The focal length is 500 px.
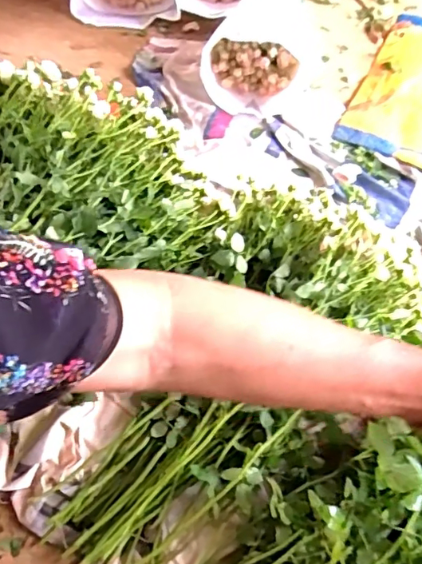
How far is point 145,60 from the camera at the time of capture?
1.181m

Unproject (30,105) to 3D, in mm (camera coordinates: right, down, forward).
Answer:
(-305, -297, 846)

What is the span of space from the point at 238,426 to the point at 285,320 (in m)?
0.382

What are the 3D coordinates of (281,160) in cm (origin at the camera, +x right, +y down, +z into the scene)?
(14.6, -24.8, 102.9)

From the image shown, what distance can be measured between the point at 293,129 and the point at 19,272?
0.938 m

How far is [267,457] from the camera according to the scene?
2.149 feet

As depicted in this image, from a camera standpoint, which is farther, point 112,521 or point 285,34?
point 285,34

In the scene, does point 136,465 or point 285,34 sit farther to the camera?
point 285,34

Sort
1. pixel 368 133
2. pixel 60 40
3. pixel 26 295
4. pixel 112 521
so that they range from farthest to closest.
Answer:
pixel 60 40, pixel 368 133, pixel 112 521, pixel 26 295

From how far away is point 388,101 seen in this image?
113.4 centimetres

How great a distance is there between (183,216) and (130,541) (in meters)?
0.482

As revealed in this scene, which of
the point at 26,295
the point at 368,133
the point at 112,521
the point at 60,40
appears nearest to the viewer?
the point at 26,295

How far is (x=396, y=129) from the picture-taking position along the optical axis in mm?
1079

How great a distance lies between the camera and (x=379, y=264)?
2.503ft

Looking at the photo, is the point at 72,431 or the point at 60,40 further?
the point at 60,40

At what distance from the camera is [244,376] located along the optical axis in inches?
13.05

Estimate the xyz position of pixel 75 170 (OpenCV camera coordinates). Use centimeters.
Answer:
(-20.0, -16.4, 73.9)

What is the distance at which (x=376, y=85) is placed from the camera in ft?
3.821

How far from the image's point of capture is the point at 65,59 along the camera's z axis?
1202 mm

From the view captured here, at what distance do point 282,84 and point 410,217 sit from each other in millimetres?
403

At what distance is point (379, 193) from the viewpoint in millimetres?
982

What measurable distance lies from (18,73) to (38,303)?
0.780 metres

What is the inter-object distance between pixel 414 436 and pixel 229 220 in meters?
0.420
